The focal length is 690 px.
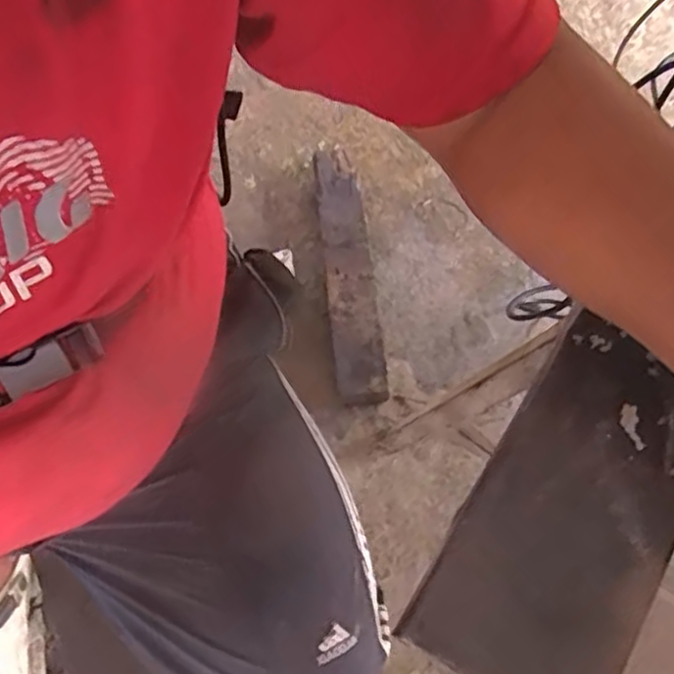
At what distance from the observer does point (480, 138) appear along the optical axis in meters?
0.357

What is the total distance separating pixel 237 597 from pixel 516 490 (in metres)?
0.232

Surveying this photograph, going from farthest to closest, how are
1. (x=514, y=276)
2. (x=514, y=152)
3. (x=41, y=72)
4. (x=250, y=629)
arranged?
1. (x=514, y=276)
2. (x=250, y=629)
3. (x=514, y=152)
4. (x=41, y=72)

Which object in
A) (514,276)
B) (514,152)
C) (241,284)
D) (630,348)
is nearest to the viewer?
(514,152)

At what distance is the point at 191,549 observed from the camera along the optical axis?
494 millimetres

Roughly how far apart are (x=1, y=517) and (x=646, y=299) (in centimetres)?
34.3

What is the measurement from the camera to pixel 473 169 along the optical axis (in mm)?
365

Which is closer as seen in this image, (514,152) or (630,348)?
(514,152)

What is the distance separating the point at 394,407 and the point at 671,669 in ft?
1.426

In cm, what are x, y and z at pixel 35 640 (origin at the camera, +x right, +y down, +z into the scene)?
(-34.2, 34.4, 78.9)

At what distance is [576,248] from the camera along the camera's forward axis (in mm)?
334

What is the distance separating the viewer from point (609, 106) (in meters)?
0.315

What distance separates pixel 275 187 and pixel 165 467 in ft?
2.123

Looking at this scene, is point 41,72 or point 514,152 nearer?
point 41,72

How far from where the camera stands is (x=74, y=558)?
1.739ft

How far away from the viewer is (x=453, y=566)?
34.7 centimetres

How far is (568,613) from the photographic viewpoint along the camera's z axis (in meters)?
0.333

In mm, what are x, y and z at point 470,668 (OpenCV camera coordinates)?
(62, 154, 323)

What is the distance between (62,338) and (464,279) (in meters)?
0.704

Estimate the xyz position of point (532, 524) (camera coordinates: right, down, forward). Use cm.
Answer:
(9.8, 9.4, 34.8)

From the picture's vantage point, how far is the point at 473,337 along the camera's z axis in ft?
3.060

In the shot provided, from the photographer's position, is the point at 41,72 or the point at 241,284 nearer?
the point at 41,72

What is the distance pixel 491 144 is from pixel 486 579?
0.217 meters
